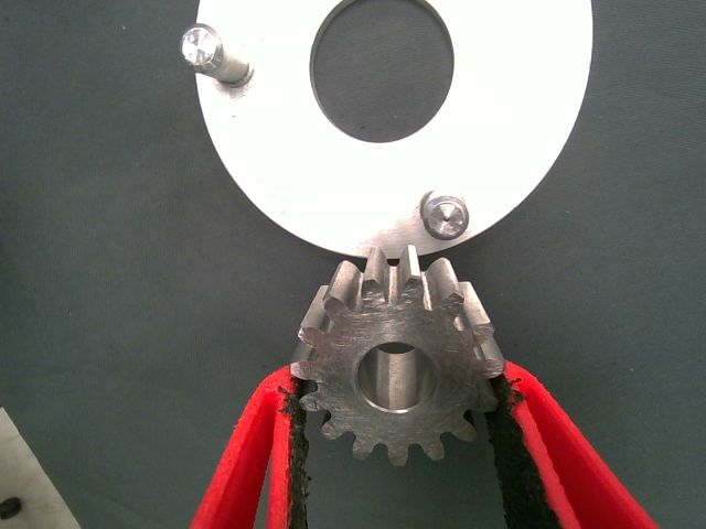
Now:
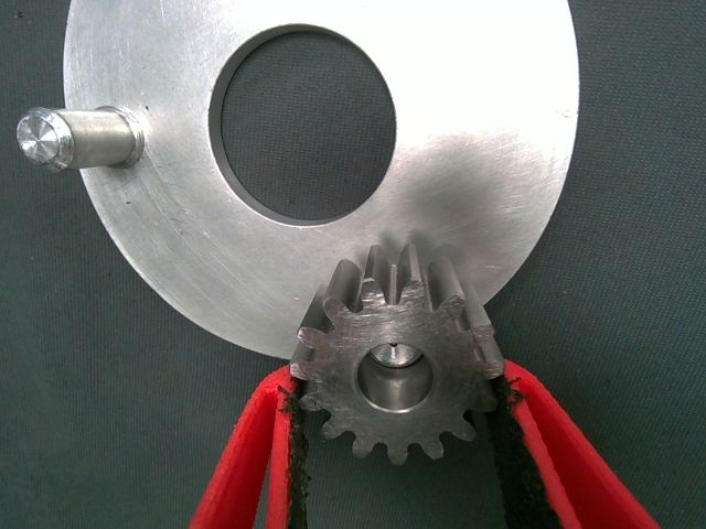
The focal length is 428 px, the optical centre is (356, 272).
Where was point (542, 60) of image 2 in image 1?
[565, 28]
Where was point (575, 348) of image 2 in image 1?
[572, 260]
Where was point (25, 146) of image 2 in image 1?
[186, 51]
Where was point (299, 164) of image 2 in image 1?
[372, 98]
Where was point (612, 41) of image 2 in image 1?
[617, 20]
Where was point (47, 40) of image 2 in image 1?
out of view
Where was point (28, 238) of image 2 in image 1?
[136, 147]
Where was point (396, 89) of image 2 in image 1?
[456, 43]
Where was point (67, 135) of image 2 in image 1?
[219, 45]
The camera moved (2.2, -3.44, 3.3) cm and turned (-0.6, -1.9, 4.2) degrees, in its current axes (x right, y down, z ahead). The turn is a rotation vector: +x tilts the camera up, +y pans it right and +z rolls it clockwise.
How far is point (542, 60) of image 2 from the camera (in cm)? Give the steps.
Match in image 1: (565, 28)
Lens distortion: small
Corrected for the turn = (565, 28) rotated by (0.6, 1.9, -4.2) degrees = (565, 2)
Parallax in y = 2 − 60 = -58 px
Pixels from centre = 2 − 272 = -270 px
Depth = (focal length × move down − pixels from centre × move ahead) ÷ parallax = (428 × (-3.44) − (-270) × 3.3) ÷ (-58) = (-1472.32 − (-891)) ÷ (-58) = -581.32 ÷ (-58) = 10.0 cm
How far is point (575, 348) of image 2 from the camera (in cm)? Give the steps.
Match in image 1: (572, 260)
Lens distortion: small
Corrected for the turn = (572, 260) rotated by (0.6, 1.9, -4.2) degrees = (589, 239)
Parallax in y = 239 − 348 = -109 px
Pixels from centre = 239 − 272 = -33 px
Depth = (focal length × move down − pixels from centre × move ahead) ÷ parallax = (428 × (-3.44) − (-33) × 3.3) ÷ (-109) = (-1472.32 − (-108.9)) ÷ (-109) = -1363.42 ÷ (-109) = 12.5 cm
